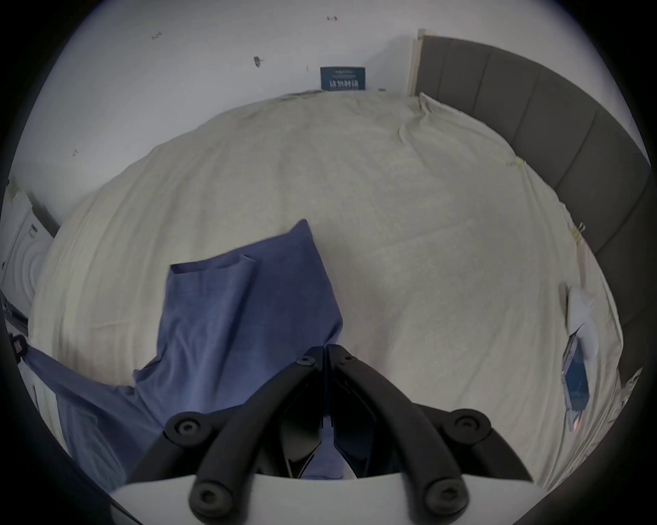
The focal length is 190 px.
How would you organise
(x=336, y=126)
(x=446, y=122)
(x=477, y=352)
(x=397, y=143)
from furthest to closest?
(x=446, y=122) → (x=336, y=126) → (x=397, y=143) → (x=477, y=352)

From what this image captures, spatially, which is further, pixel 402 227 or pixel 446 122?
pixel 446 122

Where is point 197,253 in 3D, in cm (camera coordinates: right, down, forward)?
(-14.1, -1.1, 17.8)

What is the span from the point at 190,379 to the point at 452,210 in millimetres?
319

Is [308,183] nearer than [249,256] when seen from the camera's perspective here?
No

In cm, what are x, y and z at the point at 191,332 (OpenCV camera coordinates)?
(-12.1, 6.1, 13.6)

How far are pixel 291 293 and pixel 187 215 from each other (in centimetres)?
18.8

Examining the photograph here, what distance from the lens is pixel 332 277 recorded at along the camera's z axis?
0.530 ft

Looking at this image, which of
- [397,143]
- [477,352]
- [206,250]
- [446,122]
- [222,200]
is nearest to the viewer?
[477,352]

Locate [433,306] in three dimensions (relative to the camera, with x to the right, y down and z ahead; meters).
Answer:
(0.087, 0.037, 0.145)

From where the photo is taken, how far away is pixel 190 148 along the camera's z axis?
1.118 ft

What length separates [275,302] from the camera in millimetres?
147

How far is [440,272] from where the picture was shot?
0.160 metres

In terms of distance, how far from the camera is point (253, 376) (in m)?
0.121

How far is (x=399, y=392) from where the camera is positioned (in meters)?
0.060

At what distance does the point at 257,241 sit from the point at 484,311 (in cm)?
22.7

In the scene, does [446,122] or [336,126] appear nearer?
[336,126]

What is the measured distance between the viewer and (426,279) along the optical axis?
0.157 meters

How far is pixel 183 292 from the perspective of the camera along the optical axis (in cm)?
15.3

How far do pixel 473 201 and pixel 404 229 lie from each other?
0.416 feet

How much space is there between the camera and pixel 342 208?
0.199m

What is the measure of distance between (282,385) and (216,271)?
0.134 metres

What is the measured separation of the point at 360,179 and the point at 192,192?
0.243 metres
